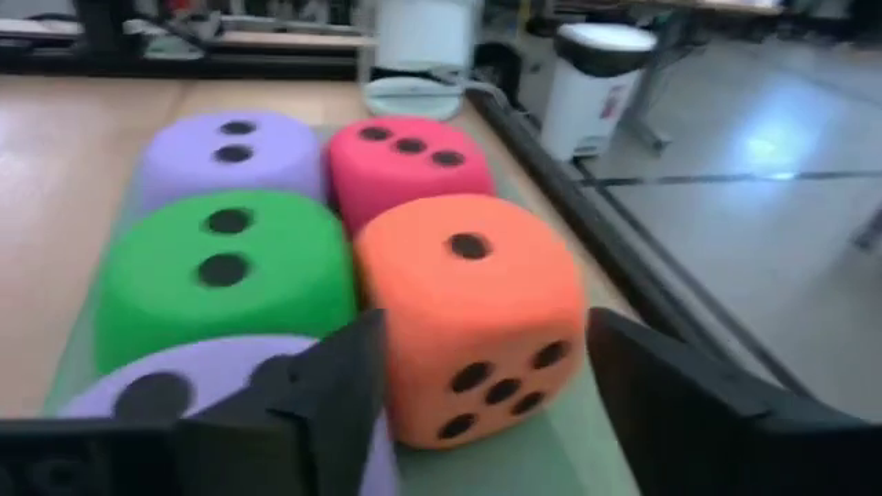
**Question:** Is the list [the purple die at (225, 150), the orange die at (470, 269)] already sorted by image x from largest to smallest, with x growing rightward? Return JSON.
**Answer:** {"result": "no"}

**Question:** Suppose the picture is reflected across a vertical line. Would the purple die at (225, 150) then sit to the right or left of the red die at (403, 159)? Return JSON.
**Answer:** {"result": "right"}

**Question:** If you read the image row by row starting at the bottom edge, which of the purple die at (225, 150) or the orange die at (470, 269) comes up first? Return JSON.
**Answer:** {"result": "the orange die"}

